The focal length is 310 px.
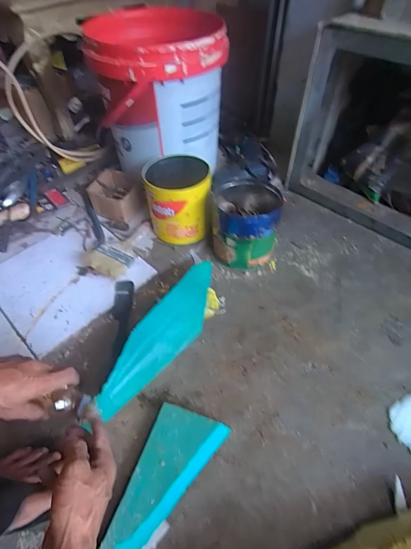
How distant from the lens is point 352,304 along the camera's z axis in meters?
0.67

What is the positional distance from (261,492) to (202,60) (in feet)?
2.50

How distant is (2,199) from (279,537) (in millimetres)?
944

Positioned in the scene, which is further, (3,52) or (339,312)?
(3,52)

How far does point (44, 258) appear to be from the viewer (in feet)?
2.43

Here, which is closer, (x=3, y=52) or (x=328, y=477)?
(x=328, y=477)

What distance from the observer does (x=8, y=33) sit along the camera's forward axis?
828mm

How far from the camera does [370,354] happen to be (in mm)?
596

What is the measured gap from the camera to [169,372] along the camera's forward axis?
22.89 inches

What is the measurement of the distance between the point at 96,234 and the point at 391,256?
72.4 cm

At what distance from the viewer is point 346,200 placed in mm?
843

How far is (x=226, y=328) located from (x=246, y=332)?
0.133 ft

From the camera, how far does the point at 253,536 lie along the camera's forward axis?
427 millimetres

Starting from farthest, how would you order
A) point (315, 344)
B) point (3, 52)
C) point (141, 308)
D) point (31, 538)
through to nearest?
point (3, 52), point (141, 308), point (315, 344), point (31, 538)

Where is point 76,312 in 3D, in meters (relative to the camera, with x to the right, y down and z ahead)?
(-0.267, 0.078, 0.651)

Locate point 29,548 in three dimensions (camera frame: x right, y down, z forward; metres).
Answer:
(-0.239, 0.372, 0.427)

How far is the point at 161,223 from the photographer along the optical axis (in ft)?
2.41

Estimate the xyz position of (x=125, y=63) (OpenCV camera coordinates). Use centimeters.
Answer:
(-15.0, -39.5, 59.0)

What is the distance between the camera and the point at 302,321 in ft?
2.12

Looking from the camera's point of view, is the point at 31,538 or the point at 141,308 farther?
the point at 141,308

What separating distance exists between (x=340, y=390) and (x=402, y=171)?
1.845 feet

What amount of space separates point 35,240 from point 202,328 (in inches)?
18.88

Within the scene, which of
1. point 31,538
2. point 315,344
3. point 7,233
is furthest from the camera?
point 7,233
